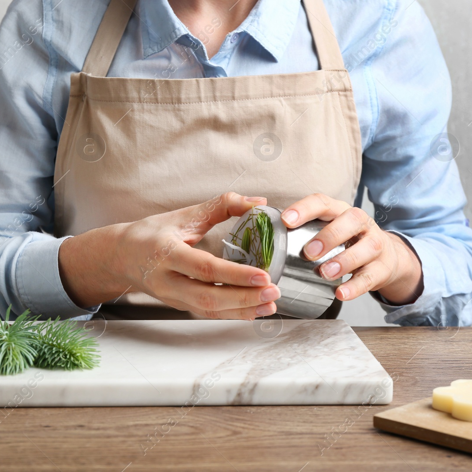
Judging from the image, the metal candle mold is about 0.10m long.
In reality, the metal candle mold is 0.06m wide.
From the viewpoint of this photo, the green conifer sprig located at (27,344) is 0.75m away.
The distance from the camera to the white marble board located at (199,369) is 0.75m.
